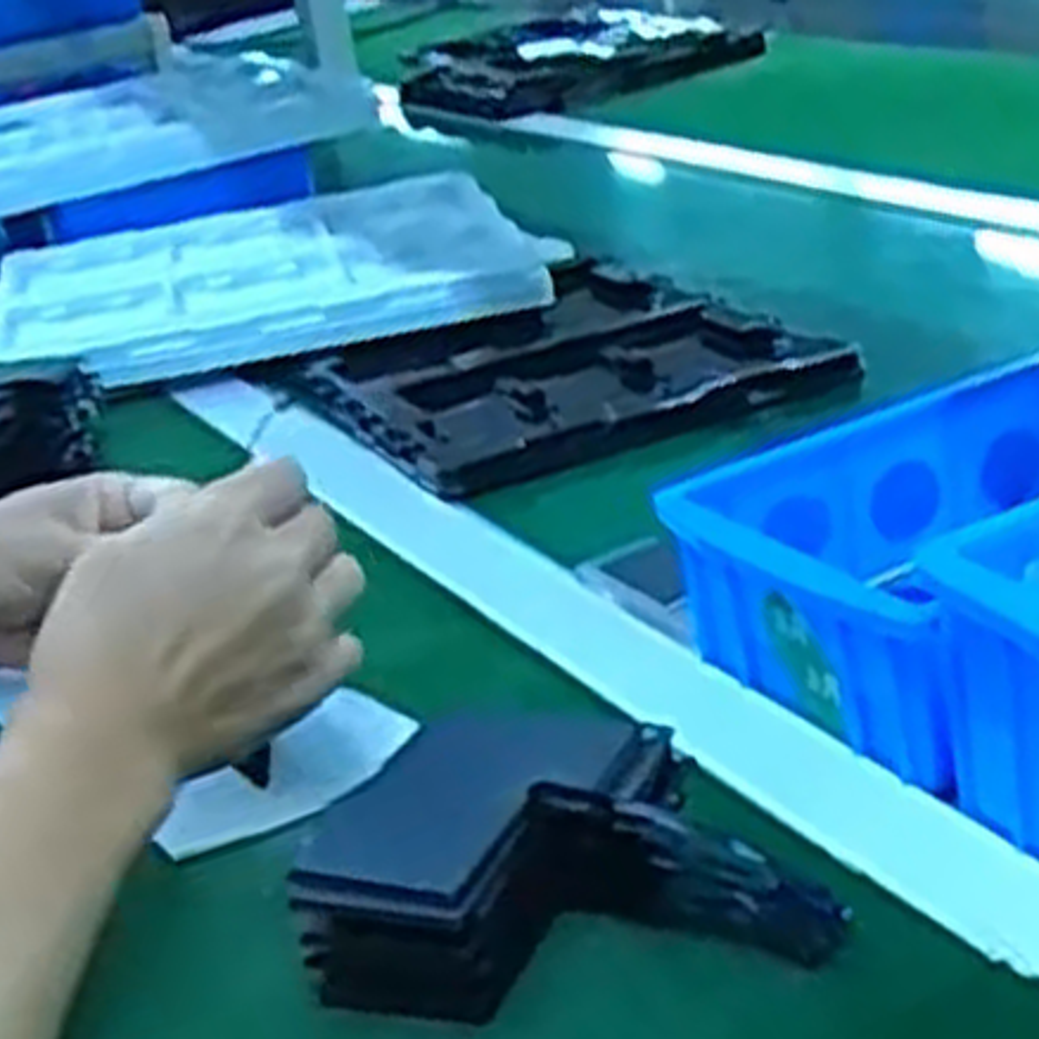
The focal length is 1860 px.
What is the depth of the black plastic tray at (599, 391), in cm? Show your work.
Edge pixels: (263, 380), (860, 365)
Real size: about 30.2 cm
Size in the image = sqrt((860 - 263)^2 + (380 - 365)^2) = 597 px
Distance from the camera = focal length * real size / size in the image = 1860 * 30.2 / 597 = 94.1 cm
